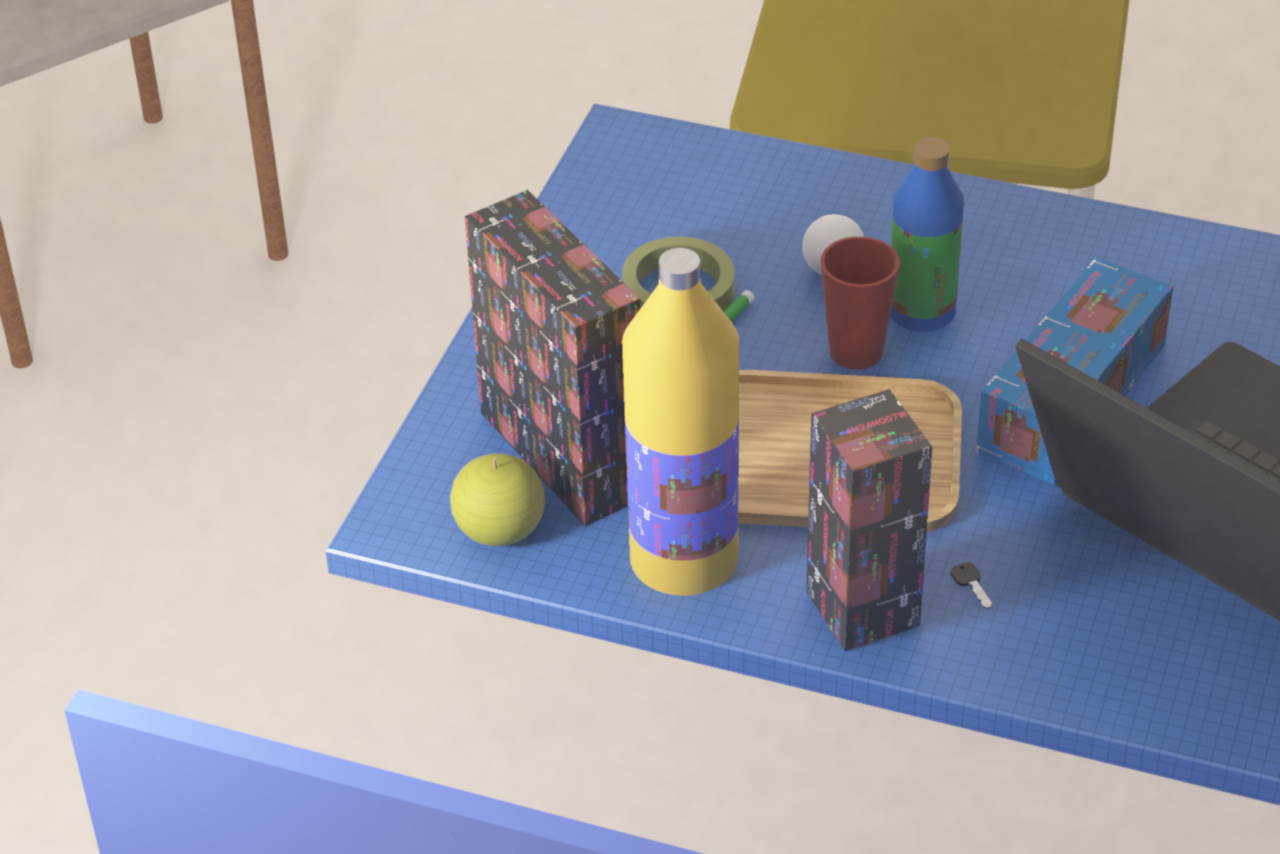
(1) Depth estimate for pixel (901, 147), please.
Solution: about 317 centimetres
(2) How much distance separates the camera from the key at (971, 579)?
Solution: about 222 centimetres
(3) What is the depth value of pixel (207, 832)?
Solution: about 193 centimetres
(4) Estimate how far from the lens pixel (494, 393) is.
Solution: about 234 centimetres
